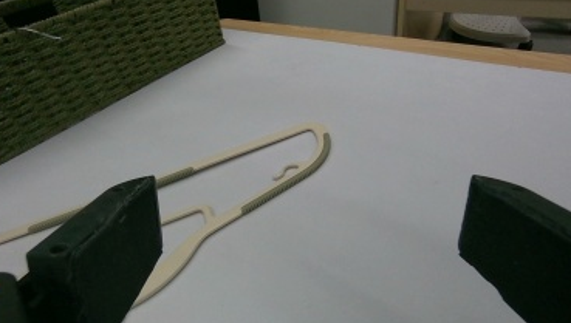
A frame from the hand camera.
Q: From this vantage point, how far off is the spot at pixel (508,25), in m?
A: 1.60 m
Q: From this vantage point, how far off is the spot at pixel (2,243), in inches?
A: 11 in
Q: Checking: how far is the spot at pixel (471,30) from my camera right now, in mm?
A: 1632 mm
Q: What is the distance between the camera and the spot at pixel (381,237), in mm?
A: 230 mm
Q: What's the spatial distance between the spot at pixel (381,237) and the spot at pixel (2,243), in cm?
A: 31 cm
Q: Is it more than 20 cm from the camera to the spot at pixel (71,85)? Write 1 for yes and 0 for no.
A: 1
